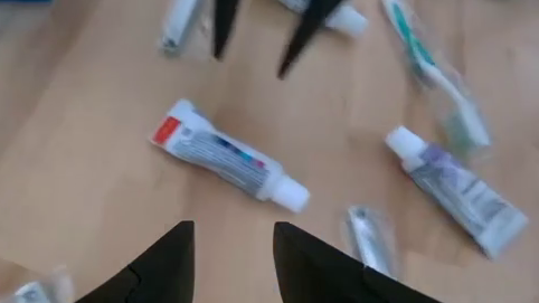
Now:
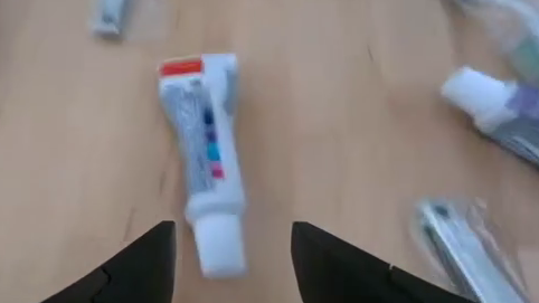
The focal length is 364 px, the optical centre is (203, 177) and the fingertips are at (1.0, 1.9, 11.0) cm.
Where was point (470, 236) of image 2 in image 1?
[375, 232]
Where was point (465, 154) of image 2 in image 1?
[390, 186]
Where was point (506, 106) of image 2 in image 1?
[418, 156]
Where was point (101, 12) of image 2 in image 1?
[165, 35]
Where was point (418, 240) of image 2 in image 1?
[342, 230]
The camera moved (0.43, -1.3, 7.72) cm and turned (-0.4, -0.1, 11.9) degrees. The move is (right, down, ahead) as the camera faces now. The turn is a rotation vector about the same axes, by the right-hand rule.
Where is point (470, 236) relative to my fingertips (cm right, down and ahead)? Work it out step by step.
In image 1: (375, 232)
Lens distortion: small
Corrected for the turn = (375, 232) rotated by (0.4, 0.1, -11.9) degrees = (383, 193)
Disparity in x = 383 − 470 = -87 px
Pixels from centre = 383 − 203 = 180 px
Depth = (focal length × move right − pixels from centre × move ahead) / disparity = (364 × 0.43 − 180 × 7.72) / (-87) = (156.52 − 1389.6) / (-87) = -1233.08 / (-87) = 14.2 cm
Right of the camera ≈ 10.6 cm
Down from the camera ≈ 2.3 cm
From the fingertips = (right, down, depth) − fingertips = (10.6, 2.3, 14.2) − (1.0, 1.9, 11.0) = (9.6, 0.4, 3.2) cm
Between the fingers? no
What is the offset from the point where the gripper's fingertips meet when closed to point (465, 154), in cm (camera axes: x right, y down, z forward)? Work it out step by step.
In image 1: (390, 186)
Lens distortion: small
Corrected for the turn = (390, 186) rotated by (0.4, 0.1, -11.9) degrees = (388, 145)
Disparity in x = 388 − 465 = -77 px
Pixels from centre = 388 − 203 = 185 px
Depth = (focal length × move right − pixels from centre × move ahead) / disparity = (364 × 0.43 − 185 × 7.72) / (-77) = (156.52 − 1428.2) / (-77) = -1271.68 / (-77) = 16.5 cm
Right of the camera ≈ 12.1 cm
Down from the camera ≈ -1.0 cm
From the fingertips = (right, down, depth) − fingertips = (12.1, -1.0, 16.5) − (1.0, 1.9, 11.0) = (11.1, -2.9, 5.5) cm
Between the fingers? no
